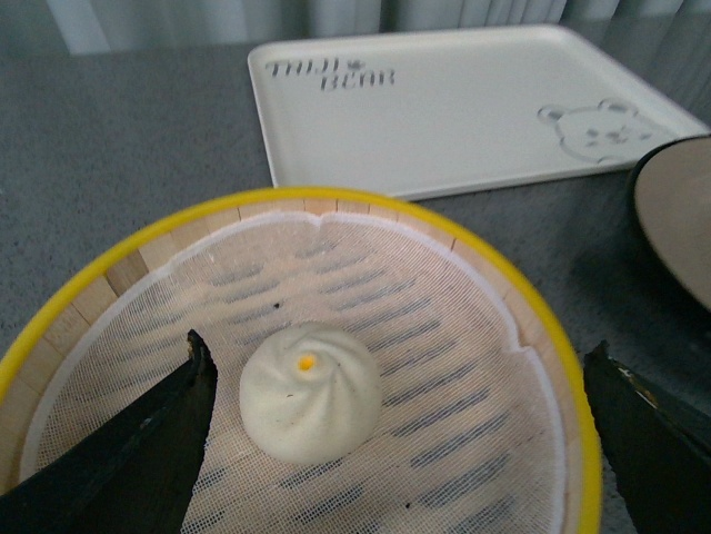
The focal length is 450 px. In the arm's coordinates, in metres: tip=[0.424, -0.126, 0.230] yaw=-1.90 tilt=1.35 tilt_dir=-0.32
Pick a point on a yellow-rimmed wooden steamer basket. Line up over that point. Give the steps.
Yellow-rimmed wooden steamer basket: pixel (482, 445)
Where the gripper would land: (382, 508)
Error right in the image ≈ 0.042 m
Error up in the image ≈ 0.024 m
Image right, in the arm's axes = (cos(yaw), sin(yaw)) = (cos(-1.90), sin(-1.90)) = (-0.323, -0.946)
Image up, in the arm's axes = (-sin(yaw), cos(yaw)) = (0.946, -0.323)
Move = error right × image right + error up × image up = 0.042 × (-0.323, -0.946) + 0.024 × (0.946, -0.323) = (0.009, -0.047) m
Target = tip + move = (0.424, -0.126) + (0.009, -0.047) = (0.433, -0.173) m
Length of the move = √(0.009² + (-0.047)²) = 0.048 m
Lined up to begin with (within 0.02 m)? 0.048 ≥ 0.02, so no
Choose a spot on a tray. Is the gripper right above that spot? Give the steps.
Tray: pixel (426, 114)
Where the gripper would land: (382, 508)
Error right in the image ≈ 0.055 m
Error up in the image ≈ 0.347 m
Image right, in the arm's axes = (cos(yaw), sin(yaw)) = (cos(-1.90), sin(-1.90)) = (-0.323, -0.946)
Image up, in the arm's axes = (-sin(yaw), cos(yaw)) = (0.946, -0.323)
Move = error right × image right + error up × image up = 0.055 × (-0.323, -0.946) + 0.347 × (0.946, -0.323) = (0.310, -0.164) m
Target = tip + move = (0.424, -0.126) + (0.310, -0.164) = (0.734, -0.290) m
Length of the move = √(0.310² + (-0.164)²) = 0.351 m
Lined up (within 0.02 m)? 0.351 ≥ 0.02, so no
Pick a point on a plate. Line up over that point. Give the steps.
Plate: pixel (672, 186)
Where the gripper would land: (382, 508)
Error right in the image ≈ 0.203 m
Error up in the image ≈ 0.197 m
Image right, in the arm's axes = (cos(yaw), sin(yaw)) = (cos(-1.90), sin(-1.90)) = (-0.323, -0.946)
Image up, in the arm's axes = (-sin(yaw), cos(yaw)) = (0.946, -0.323)
Move = error right × image right + error up × image up = 0.203 × (-0.323, -0.946) + 0.197 × (0.946, -0.323) = (0.121, -0.256) m
Target = tip + move = (0.424, -0.126) + (0.121, -0.256) = (0.545, -0.382) m
Length of the move = √(0.121² + (-0.256)²) = 0.283 m
Lined up to begin with (within 0.02 m)? 0.283 ≥ 0.02, so no
